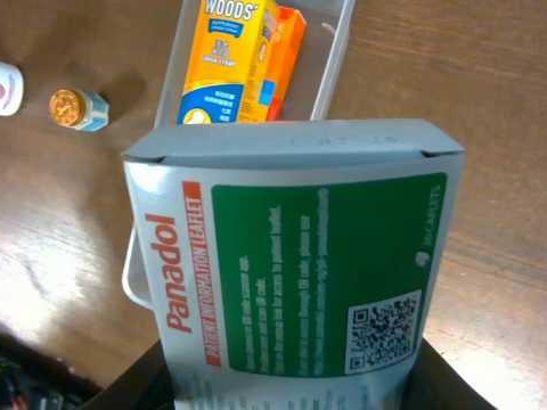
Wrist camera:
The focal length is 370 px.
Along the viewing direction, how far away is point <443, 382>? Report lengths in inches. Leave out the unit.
2.5
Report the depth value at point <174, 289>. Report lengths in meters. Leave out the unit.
0.063
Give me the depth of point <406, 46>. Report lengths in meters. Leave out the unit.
0.354
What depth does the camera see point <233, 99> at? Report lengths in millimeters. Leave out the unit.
313
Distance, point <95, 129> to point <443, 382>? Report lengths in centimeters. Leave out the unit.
46.3
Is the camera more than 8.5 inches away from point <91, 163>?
yes
